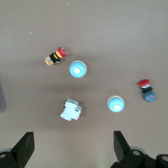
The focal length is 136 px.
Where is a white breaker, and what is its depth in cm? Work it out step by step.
Pixel: (71, 110)
Edge pixels: (68, 120), (76, 100)
Size in the image = √((76 − 68)² + (120 − 100)²) = 22 px
Actual size ≈ 8.6 cm
Distance from the camera = focal length × actual size ÷ size in the image = 136 × 8.6 ÷ 22 = 53.2 cm
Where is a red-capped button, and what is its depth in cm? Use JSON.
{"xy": [55, 56], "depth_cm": 48.2}
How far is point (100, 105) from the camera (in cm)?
54.7
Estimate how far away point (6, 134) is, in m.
0.641
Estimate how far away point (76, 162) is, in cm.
64.6
